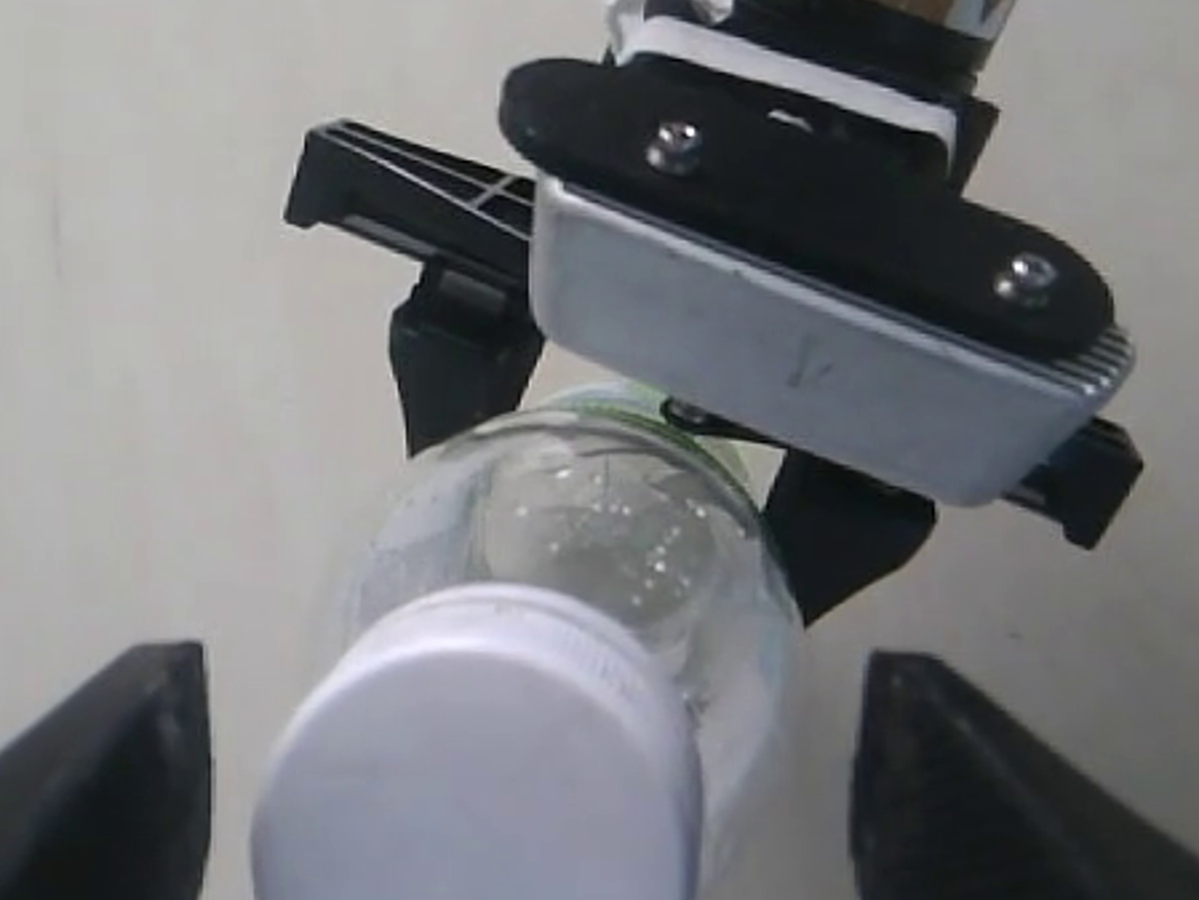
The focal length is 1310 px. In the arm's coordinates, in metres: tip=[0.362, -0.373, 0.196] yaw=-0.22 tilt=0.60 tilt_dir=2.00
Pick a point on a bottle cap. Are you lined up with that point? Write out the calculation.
Bottle cap: pixel (479, 823)
Where the gripper would land if lowered straight down: (549, 745)
Gap right in the image ~ -0.003 m
Gap up in the image ~ -0.005 m
Image right, in the arm's axes = (cos(yaw), sin(yaw)) = (cos(-0.22), sin(-0.22)) = (0.976, -0.218)
Image up, in the arm's axes = (-sin(yaw), cos(yaw)) = (0.218, 0.976)
Move = gap right * image right + gap up * image up = -0.003 * (0.976, -0.218) + (-0.005) * (0.218, 0.976) = (-0.004, -0.004) m
Target = tip + move = (0.362, -0.373) + (-0.004, -0.004) = (0.358, -0.377) m
Distance to move = sqrt((-0.004)**2 + (-0.004)**2) = 0.006 m
Lined up (within 0.02 m)? 0.006 < 0.02, so yes
